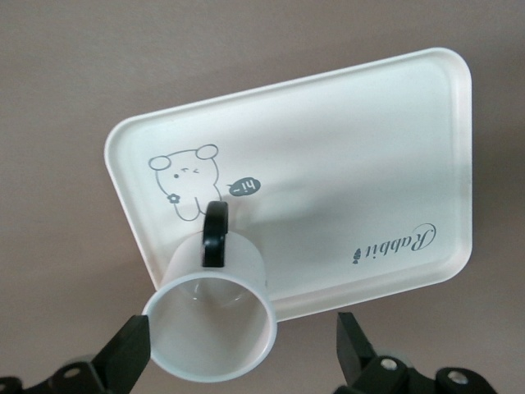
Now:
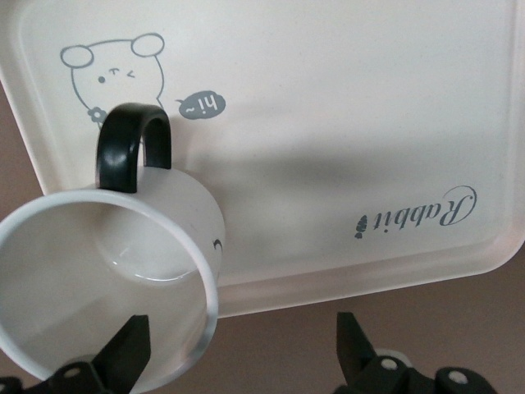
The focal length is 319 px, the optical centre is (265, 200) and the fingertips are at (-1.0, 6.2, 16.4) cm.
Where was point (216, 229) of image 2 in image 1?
[263, 273]
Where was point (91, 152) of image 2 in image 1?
[170, 223]
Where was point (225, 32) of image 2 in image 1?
[258, 140]
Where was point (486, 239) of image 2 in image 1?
[444, 257]
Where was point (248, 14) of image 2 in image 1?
[273, 127]
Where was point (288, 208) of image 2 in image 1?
[305, 248]
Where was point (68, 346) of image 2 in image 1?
[184, 355]
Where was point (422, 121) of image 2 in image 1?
[393, 184]
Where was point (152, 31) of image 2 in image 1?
[210, 143]
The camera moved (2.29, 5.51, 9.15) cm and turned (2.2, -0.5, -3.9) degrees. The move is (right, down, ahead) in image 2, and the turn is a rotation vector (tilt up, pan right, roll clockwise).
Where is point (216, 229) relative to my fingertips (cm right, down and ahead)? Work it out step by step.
Match in image 1: (263, 273)
Lens distortion: small
Corrected for the turn = (263, 273) rotated by (-2.2, 0.5, 3.9) degrees = (260, 286)
Disparity in y = 286 − 229 = 57 px
Pixels from centre = 286 − 200 = 86 px
Depth = (focal length × move down − pixels from centre × move ahead) / disparity = (319 × 5.51 − 86 × 9.15) / 57 = (1757.69 − 786.9) / 57 = 970.79 / 57 = 17.0 cm
Right of the camera = (x − centre x) × depth / focal length = (216 − 265) × 17.0 / 319 = -2.6 cm
Down from the camera = (y − centre y) × depth / focal length = (229 − 200) × 17.0 / 319 = 1.5 cm
From the fingertips = (right, down, depth) − fingertips = (-2.6, 1.5, 17.0) − (-1.0, 6.2, 16.4) = (-1.6, -4.7, 0.6) cm
Between the fingers? no
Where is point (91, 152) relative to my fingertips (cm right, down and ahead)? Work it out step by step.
Match in image 1: (170, 223)
Lens distortion: small
Corrected for the turn = (170, 223) rotated by (-2.2, 0.5, 3.9) degrees = (171, 229)
Disparity in x = 171 − 91 = 80 px
Pixels from centre = 171 − 265 = -94 px
Depth = (focal length × move right − pixels from centre × move ahead) / disparity = (319 × 2.29 − (-94) × 9.15) / 80 = (730.51 − (-860.1)) / 80 = 1590.61 / 80 = 19.9 cm
Right of the camera = (x − centre x) × depth / focal length = (91 − 265) × 19.9 / 319 = -10.9 cm
Down from the camera = (y − centre y) × depth / focal length = (152 − 200) × 19.9 / 319 = -3.0 cm
From the fingertips = (right, down, depth) − fingertips = (-10.9, -3.0, 19.9) − (-1.0, 6.2, 16.4) = (-9.9, -9.2, 3.5) cm
Between the fingers? no
